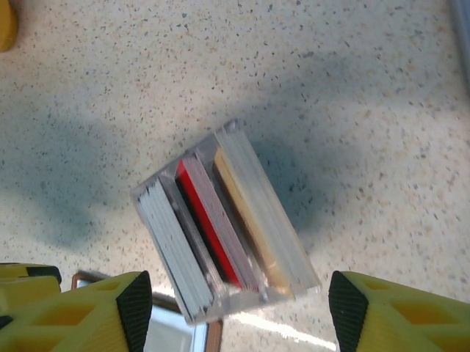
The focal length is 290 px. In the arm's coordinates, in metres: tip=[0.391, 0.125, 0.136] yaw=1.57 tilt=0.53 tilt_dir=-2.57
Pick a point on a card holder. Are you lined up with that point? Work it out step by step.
Card holder: pixel (230, 227)
Where the gripper would land: (271, 247)
Gap right in the picture ~ -0.026 m
Gap up in the picture ~ 0.006 m
Picture right, in the arm's axes = (cos(yaw), sin(yaw)) = (cos(1.57), sin(1.57)) = (0.001, 1.000)
Picture up, in the arm's axes = (-sin(yaw), cos(yaw)) = (-1.000, 0.001)
Move = gap right * picture right + gap up * picture up = -0.026 * (0.001, 1.000) + 0.006 * (-1.000, 0.001) = (-0.006, -0.026) m
Target = tip + move = (0.391, 0.125) + (-0.006, -0.026) = (0.385, 0.099) m
Length of the move = sqrt((-0.006)**2 + (-0.026)**2) = 0.027 m
Lined up (within 0.02 m)? 0.027 >= 0.02, so no
